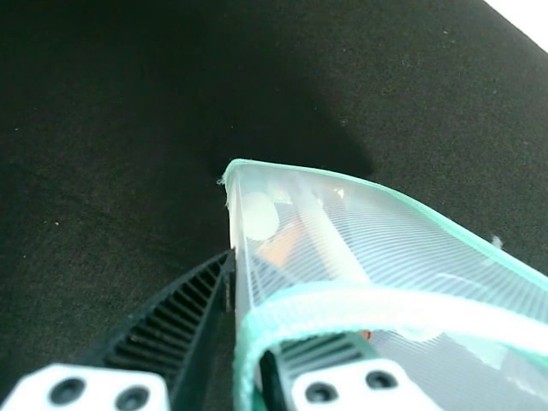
<question>Is the spot at pixel x=120, y=65 at less than 40 cm from the camera? Return JSON.</question>
<answer>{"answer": true}</answer>
<question>distance the spot at pixel x=120, y=65 and the spot at pixel x=326, y=136
In centimetres, please. Round it. Return JSON.</question>
<answer>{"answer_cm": 12}</answer>
<question>Checking: how far is the spot at pixel x=115, y=268 from my camera right now? In centimetres, please. Round it. Return JSON.</question>
<answer>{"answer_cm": 23}</answer>
<question>Camera distance of the spot at pixel x=425, y=25? In centimetres, please. Round it. Return JSON.</question>
<answer>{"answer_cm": 23}</answer>
<question>How much distance separates the camera from the spot at pixel x=326, y=136? In centimetres, please. Round it. Return JSON.</question>
<answer>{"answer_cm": 23}</answer>
